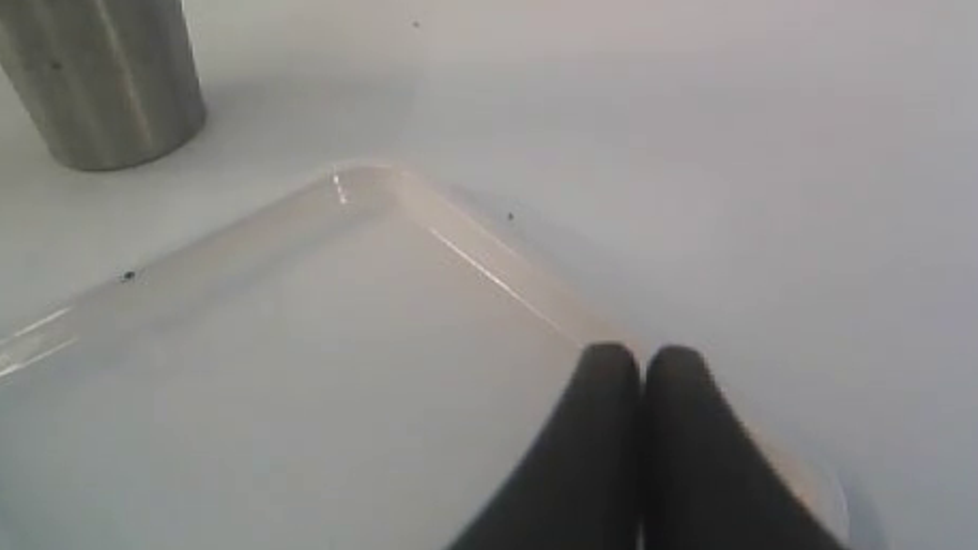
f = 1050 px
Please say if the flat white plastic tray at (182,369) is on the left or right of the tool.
Left
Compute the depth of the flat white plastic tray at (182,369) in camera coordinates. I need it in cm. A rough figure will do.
34 centimetres
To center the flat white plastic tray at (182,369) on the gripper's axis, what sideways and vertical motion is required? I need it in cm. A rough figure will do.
14 centimetres left, 11 centimetres down
